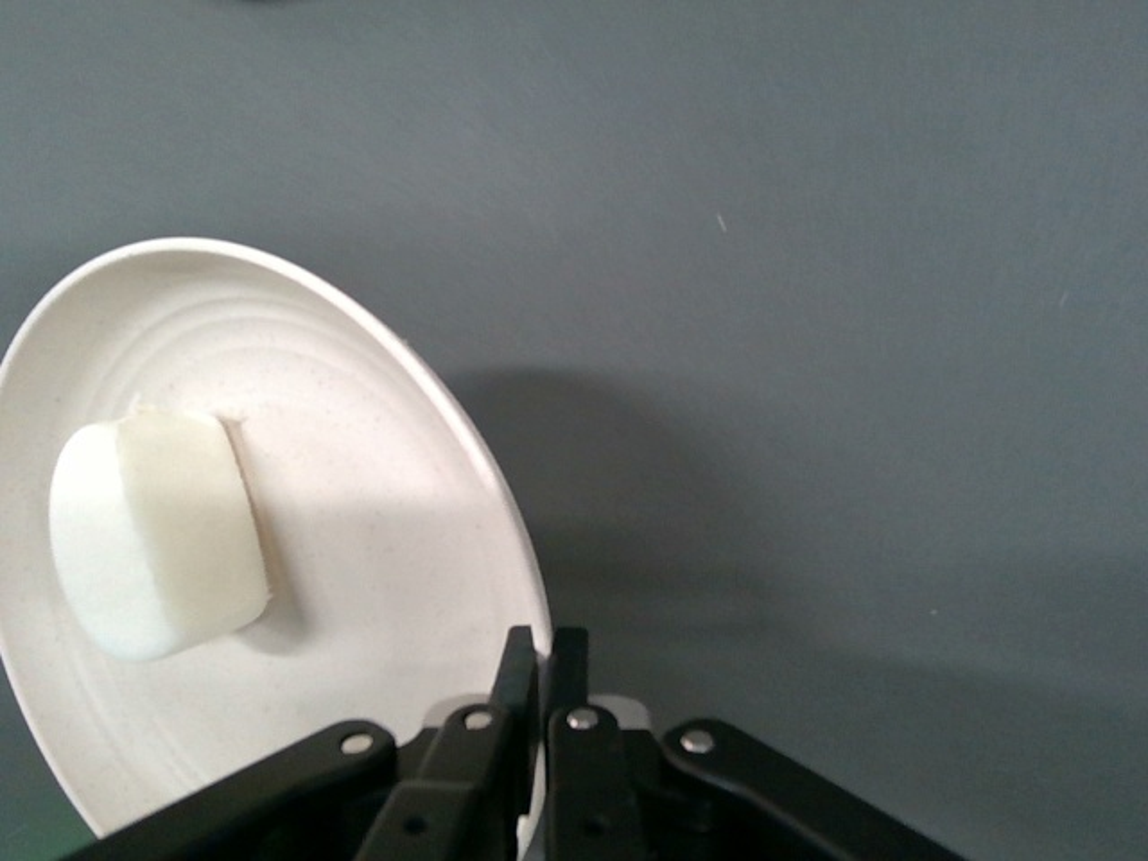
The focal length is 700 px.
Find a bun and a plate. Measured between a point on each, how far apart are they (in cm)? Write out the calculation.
Bun: pixel (155, 533), depth ≈ 16.6 cm
Plate: pixel (397, 521), depth ≈ 18.5 cm
Offset across the image ≈ 5.4 cm
Depth offset = 18.5 − 16.6 = 1.9 cm
Distance = √(offset across the image² + depth offset²) = √(5.4² + 1.9²) = 5.7 cm
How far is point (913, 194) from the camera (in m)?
0.22
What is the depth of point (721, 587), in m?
0.25
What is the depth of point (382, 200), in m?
0.27
